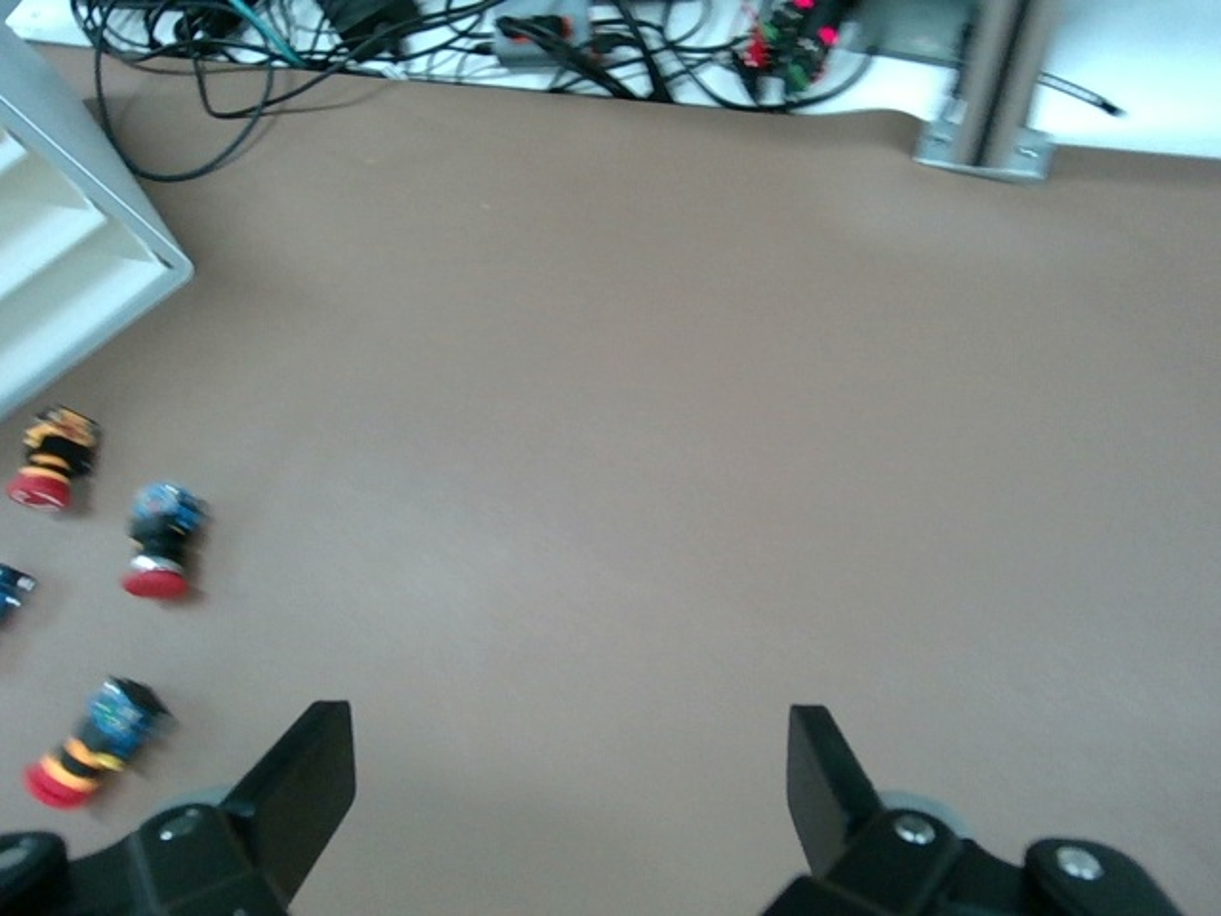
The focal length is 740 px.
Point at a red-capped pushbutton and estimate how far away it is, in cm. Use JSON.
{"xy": [145, 582], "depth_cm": 50.0}
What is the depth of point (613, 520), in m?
0.470
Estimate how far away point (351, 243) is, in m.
0.620
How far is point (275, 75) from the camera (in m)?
0.739
